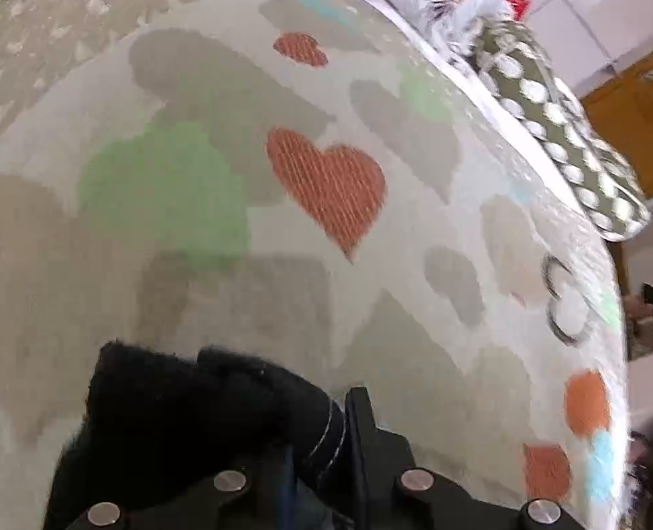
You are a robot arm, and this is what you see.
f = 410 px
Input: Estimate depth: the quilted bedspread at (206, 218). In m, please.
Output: approx. 0.20 metres
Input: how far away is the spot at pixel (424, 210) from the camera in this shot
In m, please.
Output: approx. 0.31 metres
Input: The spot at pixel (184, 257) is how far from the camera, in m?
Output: approx. 0.19 metres
